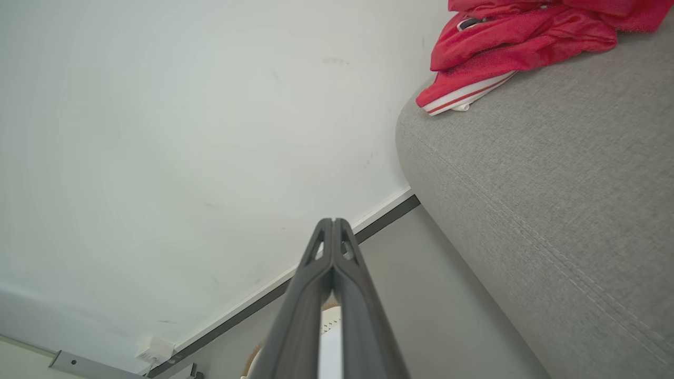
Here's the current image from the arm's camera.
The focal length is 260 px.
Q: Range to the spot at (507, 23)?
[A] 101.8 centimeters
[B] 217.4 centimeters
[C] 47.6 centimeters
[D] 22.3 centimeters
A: D
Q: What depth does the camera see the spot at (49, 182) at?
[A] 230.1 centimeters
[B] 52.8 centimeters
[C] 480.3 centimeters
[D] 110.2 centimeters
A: B
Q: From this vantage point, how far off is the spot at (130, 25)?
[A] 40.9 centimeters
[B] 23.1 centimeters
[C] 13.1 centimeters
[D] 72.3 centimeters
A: A
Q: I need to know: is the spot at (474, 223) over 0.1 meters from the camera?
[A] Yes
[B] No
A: A
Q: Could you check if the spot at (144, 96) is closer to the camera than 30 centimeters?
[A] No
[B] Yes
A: A
